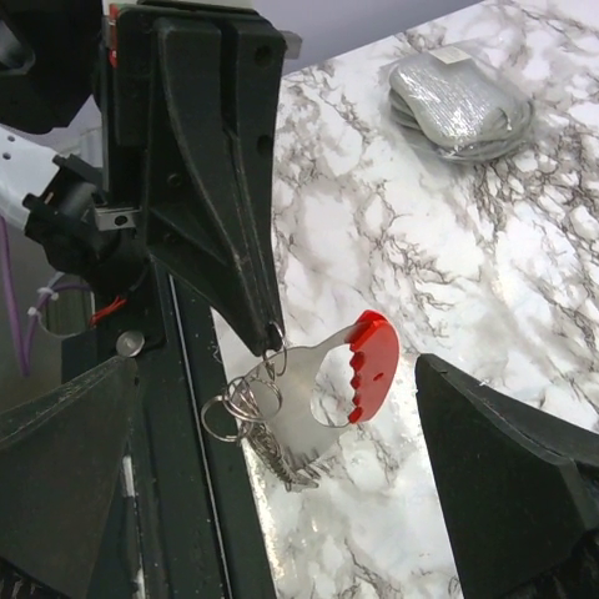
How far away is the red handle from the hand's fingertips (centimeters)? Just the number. 9.3
